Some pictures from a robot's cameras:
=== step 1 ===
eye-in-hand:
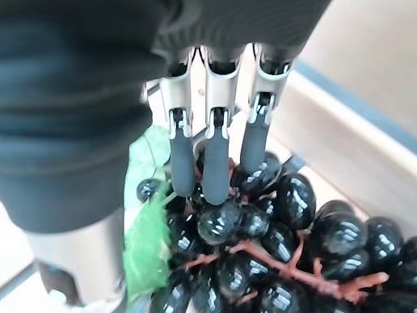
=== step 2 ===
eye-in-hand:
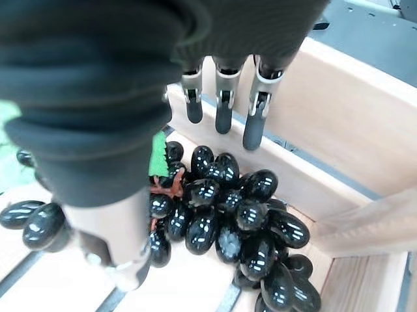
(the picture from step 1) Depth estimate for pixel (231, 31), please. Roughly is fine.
The z-distance from the camera to pixel (231, 31) is 7 centimeters.
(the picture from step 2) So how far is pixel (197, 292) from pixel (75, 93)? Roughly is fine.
The distance of pixel (197, 292) from pixel (75, 93) is about 17 centimeters.
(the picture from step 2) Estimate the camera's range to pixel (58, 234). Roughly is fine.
Seen from the camera, pixel (58, 234) lies at a depth of 13 centimeters.
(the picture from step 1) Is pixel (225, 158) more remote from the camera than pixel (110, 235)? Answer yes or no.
Yes.
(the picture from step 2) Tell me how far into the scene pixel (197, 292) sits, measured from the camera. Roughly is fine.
The distance from the camera to pixel (197, 292) comes out to 16 centimeters.
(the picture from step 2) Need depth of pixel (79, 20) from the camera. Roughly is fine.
From where the picture was taken, pixel (79, 20) is about 4 centimeters away.
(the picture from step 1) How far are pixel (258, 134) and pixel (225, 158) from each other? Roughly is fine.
Going straight from pixel (258, 134) to pixel (225, 158) covers 2 centimeters.
